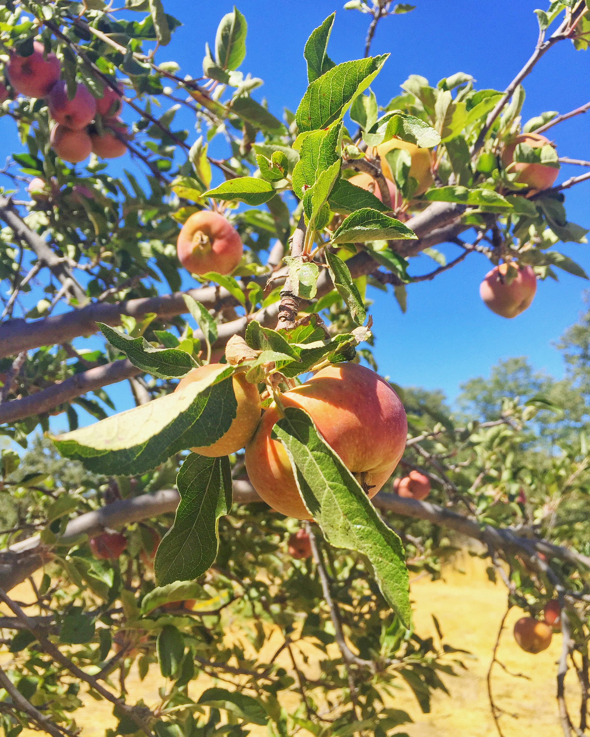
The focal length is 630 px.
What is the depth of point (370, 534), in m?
0.225
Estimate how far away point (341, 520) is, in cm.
23.2
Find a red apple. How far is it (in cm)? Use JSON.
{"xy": [340, 425], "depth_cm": 27.6}
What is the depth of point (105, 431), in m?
0.211
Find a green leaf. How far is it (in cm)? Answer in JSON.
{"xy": [344, 506], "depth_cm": 23.3}
